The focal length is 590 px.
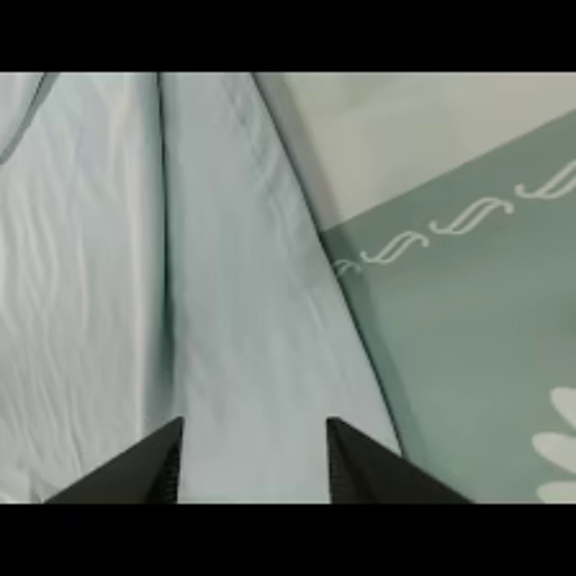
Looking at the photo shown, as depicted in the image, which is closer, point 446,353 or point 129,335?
point 446,353

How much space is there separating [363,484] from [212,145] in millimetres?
206

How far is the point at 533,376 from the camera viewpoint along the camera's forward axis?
0.712 feet

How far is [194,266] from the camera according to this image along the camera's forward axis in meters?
0.339

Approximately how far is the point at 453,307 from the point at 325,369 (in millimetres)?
76

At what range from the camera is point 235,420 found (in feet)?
1.134

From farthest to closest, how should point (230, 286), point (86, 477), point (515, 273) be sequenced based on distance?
point (230, 286)
point (515, 273)
point (86, 477)

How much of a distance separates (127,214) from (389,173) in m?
0.185

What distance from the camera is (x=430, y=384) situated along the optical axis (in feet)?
0.818

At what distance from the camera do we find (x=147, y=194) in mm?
352

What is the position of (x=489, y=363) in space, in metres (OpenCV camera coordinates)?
(0.092, 0.017, 0.227)

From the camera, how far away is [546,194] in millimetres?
201

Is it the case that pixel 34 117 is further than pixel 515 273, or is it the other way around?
pixel 34 117

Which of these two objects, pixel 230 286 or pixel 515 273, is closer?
pixel 515 273

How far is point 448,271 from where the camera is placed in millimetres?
231

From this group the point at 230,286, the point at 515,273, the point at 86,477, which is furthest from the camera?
the point at 230,286

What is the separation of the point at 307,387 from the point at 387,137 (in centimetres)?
12.7

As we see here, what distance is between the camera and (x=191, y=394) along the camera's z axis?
370mm

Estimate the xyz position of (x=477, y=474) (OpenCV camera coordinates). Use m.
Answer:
(0.095, 0.065, 0.247)

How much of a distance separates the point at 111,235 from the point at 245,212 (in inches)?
4.85

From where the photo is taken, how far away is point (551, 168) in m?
0.198

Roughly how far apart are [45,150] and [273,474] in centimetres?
27.4

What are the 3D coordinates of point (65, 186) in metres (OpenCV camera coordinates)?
(-0.128, -0.093, 0.411)
